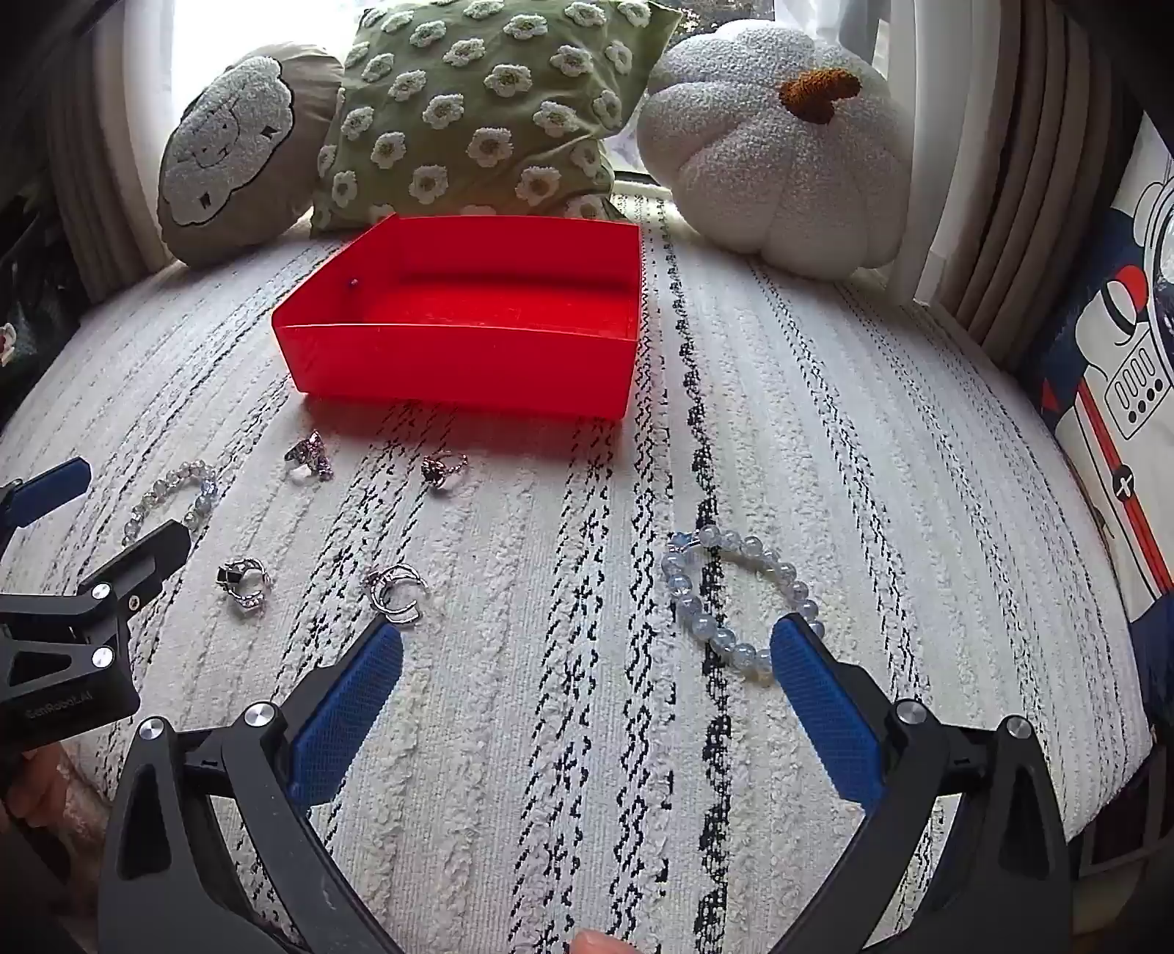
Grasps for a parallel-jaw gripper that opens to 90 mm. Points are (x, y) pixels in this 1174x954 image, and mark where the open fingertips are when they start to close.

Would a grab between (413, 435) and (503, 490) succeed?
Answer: No

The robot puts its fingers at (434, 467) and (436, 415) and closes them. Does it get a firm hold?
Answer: No

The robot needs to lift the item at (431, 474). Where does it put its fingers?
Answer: [[437, 504], [440, 453]]

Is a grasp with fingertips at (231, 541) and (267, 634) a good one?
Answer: No

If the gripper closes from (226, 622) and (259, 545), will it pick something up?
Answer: Yes

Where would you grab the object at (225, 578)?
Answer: [[222, 619], [276, 546]]

